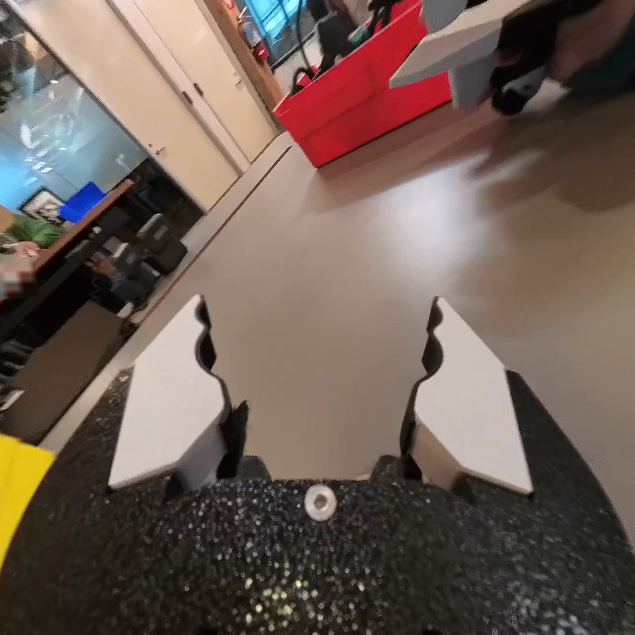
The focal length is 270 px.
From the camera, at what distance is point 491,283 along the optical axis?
0.167 metres

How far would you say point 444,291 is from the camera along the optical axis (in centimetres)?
18.1

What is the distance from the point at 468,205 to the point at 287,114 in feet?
1.050

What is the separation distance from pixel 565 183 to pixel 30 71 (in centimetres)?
453.3

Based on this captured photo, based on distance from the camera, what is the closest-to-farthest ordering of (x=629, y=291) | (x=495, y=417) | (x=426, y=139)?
1. (x=495, y=417)
2. (x=629, y=291)
3. (x=426, y=139)

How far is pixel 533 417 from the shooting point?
7.0cm

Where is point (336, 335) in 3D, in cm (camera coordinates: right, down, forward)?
(1.5, 1.4, 20.8)

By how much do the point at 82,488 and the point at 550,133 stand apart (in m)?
0.342

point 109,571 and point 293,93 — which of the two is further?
point 293,93

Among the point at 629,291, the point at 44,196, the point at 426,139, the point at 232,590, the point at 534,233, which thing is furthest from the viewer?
the point at 44,196

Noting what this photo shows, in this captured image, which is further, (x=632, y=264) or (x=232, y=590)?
(x=632, y=264)

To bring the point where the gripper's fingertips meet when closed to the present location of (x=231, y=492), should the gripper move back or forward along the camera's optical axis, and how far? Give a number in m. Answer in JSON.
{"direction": "back", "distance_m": 0.101}

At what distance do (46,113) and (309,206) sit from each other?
411.2cm

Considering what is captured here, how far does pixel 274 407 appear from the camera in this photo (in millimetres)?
198

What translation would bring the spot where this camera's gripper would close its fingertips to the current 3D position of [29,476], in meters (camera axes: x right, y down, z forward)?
(-0.206, 0.129, 0.038)

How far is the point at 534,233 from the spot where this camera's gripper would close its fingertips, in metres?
0.146

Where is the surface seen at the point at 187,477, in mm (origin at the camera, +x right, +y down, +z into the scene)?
(-30, 37, 62)

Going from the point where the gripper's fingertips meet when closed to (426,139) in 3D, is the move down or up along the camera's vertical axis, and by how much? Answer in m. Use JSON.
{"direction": "up", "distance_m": 0.199}

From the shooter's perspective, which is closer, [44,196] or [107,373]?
[107,373]

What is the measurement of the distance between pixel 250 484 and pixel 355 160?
1.444 ft

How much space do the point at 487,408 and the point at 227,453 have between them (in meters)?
0.180

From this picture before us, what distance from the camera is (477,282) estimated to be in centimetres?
17.2

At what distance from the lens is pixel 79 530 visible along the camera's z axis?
49 mm

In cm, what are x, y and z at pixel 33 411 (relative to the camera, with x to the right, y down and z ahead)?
(-47.3, 15.6, 44.4)

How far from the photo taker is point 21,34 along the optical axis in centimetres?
257.7

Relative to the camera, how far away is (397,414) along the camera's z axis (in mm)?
149

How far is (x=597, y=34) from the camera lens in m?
0.176
